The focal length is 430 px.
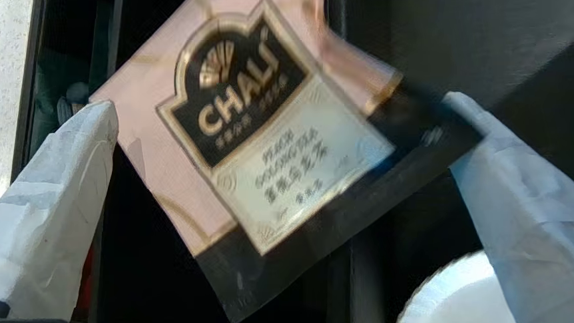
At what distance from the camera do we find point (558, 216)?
92 mm

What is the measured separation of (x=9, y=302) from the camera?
72mm

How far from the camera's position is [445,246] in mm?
177

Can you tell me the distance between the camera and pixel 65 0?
0.171 m

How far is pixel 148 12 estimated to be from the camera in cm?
16.8

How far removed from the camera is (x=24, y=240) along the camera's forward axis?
0.082 m

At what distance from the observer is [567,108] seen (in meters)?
0.167

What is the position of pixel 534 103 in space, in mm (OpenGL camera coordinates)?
(93, 22, -174)

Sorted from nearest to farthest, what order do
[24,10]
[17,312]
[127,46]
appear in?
[17,312]
[127,46]
[24,10]

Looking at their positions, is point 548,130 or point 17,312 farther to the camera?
point 548,130

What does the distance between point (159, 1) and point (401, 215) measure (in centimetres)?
13.5

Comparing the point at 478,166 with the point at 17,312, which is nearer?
the point at 17,312

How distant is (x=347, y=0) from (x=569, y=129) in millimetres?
94

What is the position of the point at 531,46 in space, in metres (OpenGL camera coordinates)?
(0.094, 0.045, -0.176)

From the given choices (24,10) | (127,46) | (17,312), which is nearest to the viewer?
(17,312)

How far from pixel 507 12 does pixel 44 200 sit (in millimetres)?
181

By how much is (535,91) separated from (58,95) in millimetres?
186

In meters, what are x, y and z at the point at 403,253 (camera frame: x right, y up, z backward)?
(0.046, -0.037, -0.182)

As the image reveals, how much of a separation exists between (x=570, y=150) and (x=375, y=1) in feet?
0.296

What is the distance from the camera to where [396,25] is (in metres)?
0.197

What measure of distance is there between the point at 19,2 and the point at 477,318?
0.413 m

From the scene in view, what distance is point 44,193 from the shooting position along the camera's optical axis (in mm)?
93
